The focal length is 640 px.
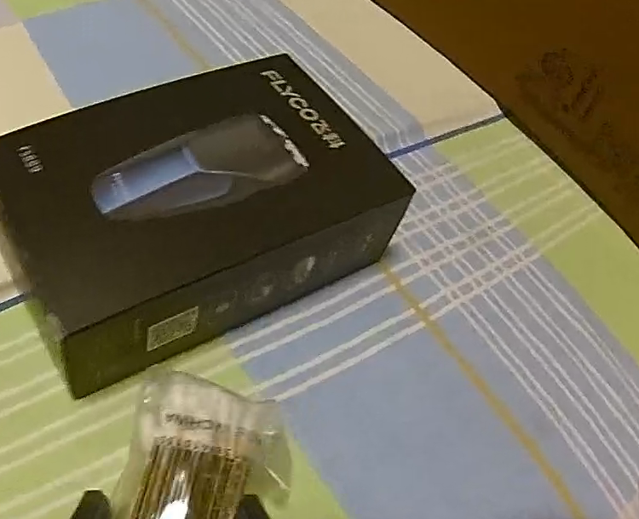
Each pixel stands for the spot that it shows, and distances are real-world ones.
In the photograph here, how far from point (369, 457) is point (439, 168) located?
14.9 centimetres

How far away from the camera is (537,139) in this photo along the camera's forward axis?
328mm

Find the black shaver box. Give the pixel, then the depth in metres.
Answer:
(190, 230), 0.179 metres

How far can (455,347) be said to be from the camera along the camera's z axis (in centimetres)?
22.8

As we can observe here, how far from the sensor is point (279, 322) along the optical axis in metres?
0.22

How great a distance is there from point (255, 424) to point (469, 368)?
0.10 metres

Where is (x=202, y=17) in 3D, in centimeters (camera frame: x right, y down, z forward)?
(-5.9, -13.6, 33.2)

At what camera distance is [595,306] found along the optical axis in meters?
0.26

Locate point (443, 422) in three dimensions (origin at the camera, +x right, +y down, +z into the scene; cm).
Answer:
(4.3, 5.3, 20.7)

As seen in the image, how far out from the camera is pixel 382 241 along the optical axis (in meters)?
0.23

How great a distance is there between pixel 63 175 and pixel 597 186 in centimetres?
25.4

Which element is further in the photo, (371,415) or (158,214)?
(371,415)

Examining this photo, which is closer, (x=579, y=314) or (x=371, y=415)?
(x=371, y=415)

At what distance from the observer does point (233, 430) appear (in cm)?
15.2

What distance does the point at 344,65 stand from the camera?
32.9 centimetres

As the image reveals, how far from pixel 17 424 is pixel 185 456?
6.4cm

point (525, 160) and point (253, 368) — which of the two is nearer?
point (253, 368)

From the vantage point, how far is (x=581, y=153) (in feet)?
1.01
